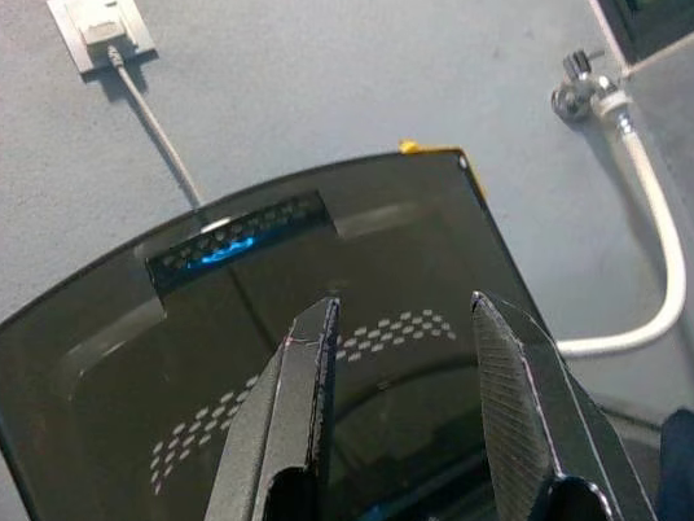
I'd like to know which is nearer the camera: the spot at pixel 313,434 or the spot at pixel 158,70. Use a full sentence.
The spot at pixel 313,434 and the spot at pixel 158,70 differ in depth, and the closer of them is the spot at pixel 313,434.
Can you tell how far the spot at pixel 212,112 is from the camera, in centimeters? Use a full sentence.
Measured from the camera, the spot at pixel 212,112 is 58.9 centimeters away.
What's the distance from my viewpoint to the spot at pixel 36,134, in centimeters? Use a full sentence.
Looking through the camera, the spot at pixel 36,134 is about 54.4 centimeters away.
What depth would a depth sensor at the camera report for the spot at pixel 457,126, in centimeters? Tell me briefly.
The depth of the spot at pixel 457,126 is 66.8 centimeters.
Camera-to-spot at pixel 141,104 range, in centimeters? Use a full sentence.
Relative to the camera, the spot at pixel 141,104 sits at a depth of 56.8 centimeters.
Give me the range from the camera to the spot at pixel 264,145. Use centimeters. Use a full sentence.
The depth at the spot at pixel 264,145 is 60.1 centimeters.
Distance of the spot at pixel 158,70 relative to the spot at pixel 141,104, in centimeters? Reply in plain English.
Straight-line distance, the spot at pixel 141,104 to the spot at pixel 158,70: 4.5 centimeters.
